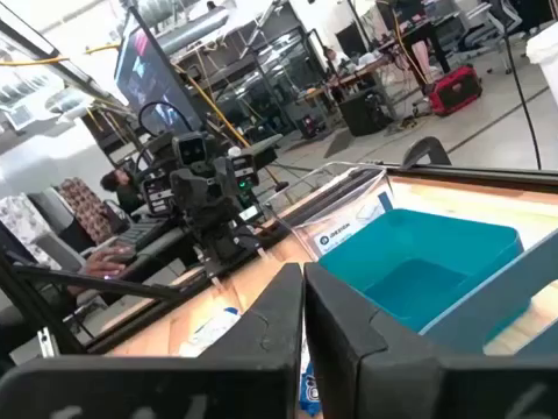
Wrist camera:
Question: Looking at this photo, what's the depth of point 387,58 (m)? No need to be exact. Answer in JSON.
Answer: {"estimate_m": 4.37}

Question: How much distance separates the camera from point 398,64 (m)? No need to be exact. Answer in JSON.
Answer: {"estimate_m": 4.36}

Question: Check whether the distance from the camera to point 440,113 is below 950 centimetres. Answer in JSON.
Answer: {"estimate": true}

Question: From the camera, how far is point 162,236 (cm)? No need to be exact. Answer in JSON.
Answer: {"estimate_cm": 110}

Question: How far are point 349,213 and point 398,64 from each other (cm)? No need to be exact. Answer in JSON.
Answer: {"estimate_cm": 440}

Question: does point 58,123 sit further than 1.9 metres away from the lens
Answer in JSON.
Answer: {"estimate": true}

